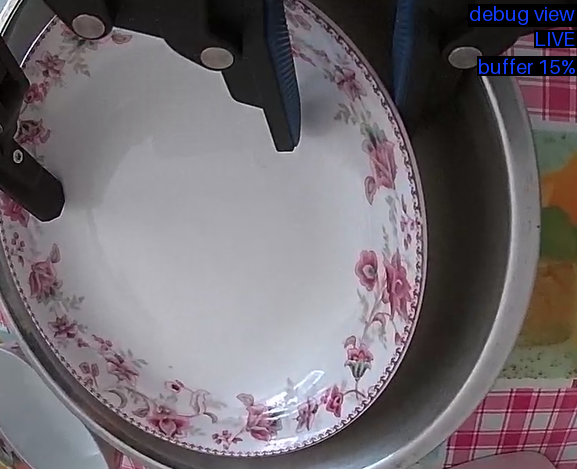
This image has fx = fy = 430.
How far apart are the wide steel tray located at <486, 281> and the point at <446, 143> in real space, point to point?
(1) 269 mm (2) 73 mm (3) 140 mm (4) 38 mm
(4)
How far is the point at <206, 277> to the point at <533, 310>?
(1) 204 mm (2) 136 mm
(2)
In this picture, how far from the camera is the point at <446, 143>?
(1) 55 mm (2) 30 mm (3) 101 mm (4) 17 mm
(3)
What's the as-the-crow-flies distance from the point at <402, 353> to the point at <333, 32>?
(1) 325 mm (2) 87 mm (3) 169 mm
(2)
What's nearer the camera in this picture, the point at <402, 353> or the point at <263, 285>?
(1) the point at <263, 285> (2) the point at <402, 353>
(2)
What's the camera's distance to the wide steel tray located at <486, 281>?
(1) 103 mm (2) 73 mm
(1)
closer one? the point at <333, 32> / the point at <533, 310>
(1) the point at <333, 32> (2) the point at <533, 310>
(1)
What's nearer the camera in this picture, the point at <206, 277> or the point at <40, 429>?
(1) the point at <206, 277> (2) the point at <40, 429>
(1)
